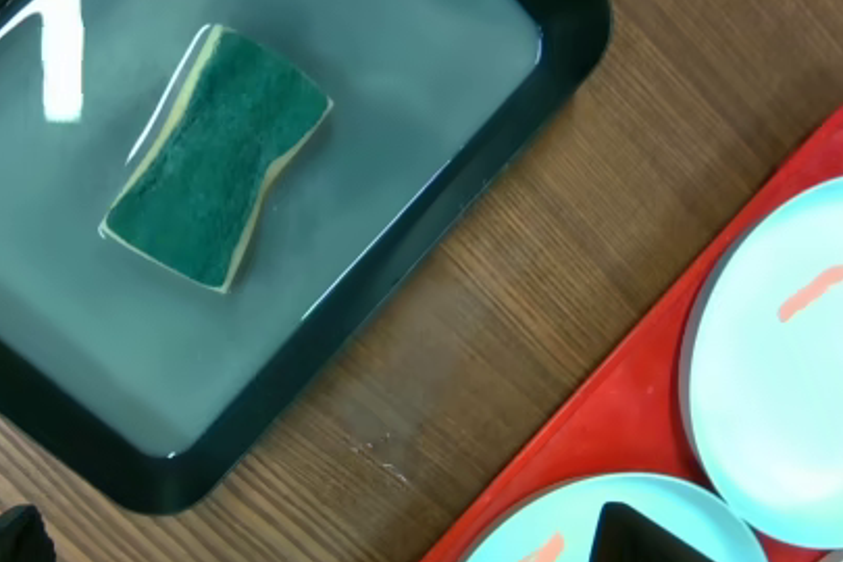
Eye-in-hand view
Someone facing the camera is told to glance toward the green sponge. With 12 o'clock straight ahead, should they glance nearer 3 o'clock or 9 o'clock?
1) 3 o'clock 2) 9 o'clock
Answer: 1
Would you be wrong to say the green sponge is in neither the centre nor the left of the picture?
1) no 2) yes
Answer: 2
